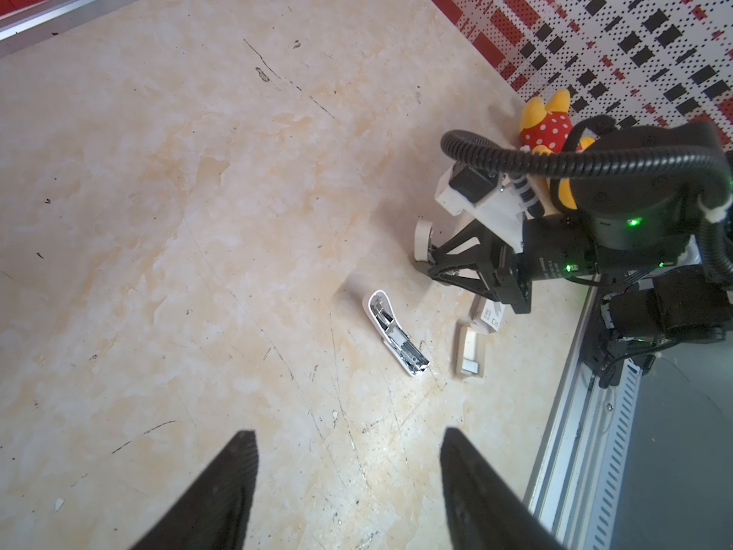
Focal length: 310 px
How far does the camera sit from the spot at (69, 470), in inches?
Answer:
9 inches or so.
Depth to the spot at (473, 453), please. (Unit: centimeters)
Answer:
8 centimeters.
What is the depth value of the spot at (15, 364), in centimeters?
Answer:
23 centimeters.
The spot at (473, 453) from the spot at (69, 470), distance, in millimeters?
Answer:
The distance is about 312 millimeters.
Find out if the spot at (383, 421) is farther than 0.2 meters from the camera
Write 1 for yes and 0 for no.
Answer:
1
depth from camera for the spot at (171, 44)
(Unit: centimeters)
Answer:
It's 34 centimeters away.
